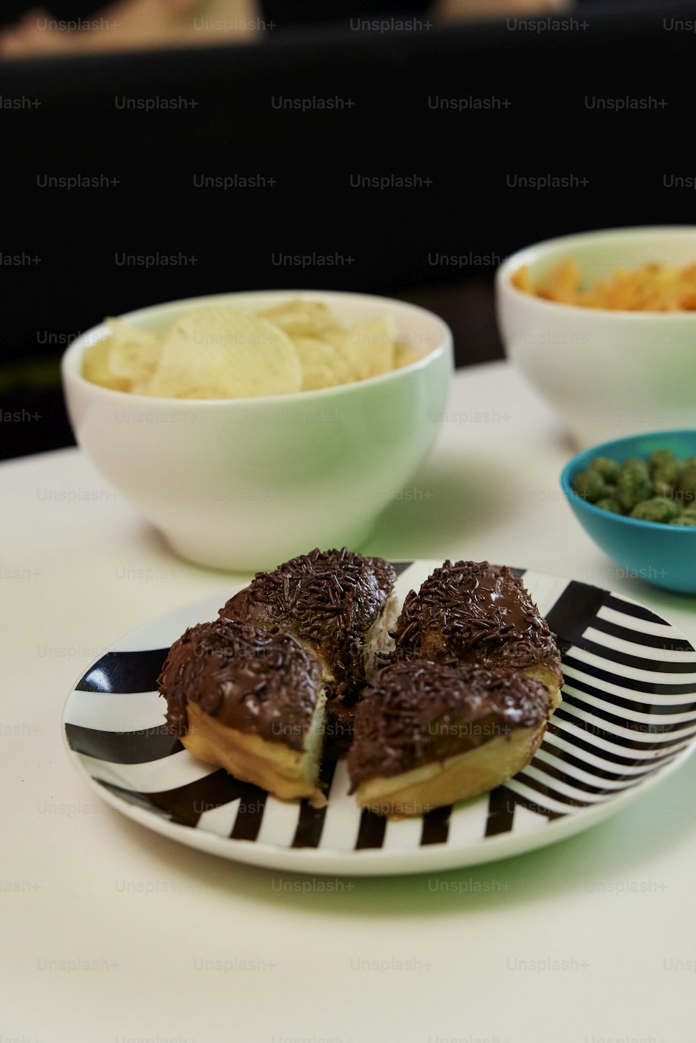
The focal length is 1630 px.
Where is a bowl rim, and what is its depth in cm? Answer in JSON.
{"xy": [248, 401], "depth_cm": 60.0}
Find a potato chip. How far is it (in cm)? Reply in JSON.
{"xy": [225, 357], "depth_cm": 62.3}
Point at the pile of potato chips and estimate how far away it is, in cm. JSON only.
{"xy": [246, 353], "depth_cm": 62.4}
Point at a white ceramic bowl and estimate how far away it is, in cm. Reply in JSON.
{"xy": [266, 444], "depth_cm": 60.6}
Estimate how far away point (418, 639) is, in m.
0.52
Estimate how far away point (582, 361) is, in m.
0.69
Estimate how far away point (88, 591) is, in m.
0.63
